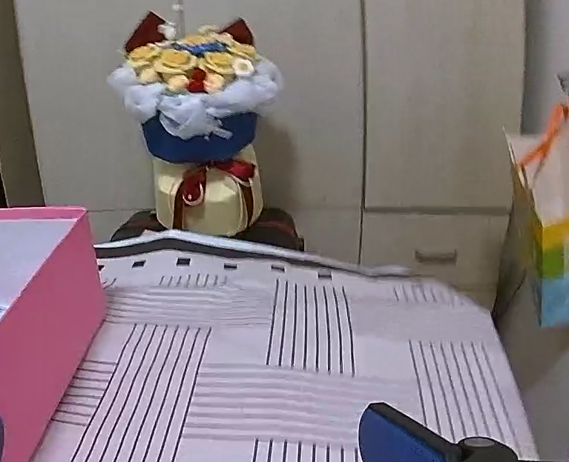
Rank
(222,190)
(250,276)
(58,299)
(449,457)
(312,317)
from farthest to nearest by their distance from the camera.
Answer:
(222,190) > (250,276) > (312,317) > (58,299) > (449,457)

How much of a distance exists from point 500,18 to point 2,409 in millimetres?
1107

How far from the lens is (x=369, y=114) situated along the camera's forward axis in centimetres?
110.9

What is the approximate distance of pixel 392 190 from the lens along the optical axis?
1.174 m

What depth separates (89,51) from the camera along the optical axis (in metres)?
1.045

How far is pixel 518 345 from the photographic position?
1.138m

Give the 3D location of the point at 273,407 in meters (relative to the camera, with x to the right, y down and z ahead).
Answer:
(-0.006, 0.132, 0.402)

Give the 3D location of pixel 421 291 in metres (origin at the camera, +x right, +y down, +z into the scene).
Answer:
(0.150, 0.063, 0.588)

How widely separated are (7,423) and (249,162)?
0.724 m

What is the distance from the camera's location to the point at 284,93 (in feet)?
3.580

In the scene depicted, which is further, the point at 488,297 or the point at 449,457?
the point at 488,297

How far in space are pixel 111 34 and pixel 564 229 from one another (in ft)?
2.928

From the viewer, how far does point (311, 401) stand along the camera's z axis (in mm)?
410

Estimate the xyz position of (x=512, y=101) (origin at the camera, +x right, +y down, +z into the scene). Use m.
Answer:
(0.493, -0.280, 1.091)

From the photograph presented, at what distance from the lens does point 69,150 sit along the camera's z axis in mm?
1125

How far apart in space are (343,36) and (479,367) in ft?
2.534

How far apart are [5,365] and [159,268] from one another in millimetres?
309

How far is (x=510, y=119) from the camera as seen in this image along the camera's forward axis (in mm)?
1106

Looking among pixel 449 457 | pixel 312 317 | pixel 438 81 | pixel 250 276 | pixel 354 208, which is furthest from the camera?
pixel 354 208

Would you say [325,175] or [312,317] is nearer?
[312,317]

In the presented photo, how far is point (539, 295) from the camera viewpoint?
0.778 metres

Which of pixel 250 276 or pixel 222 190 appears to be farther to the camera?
pixel 222 190

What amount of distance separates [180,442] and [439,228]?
95.4cm
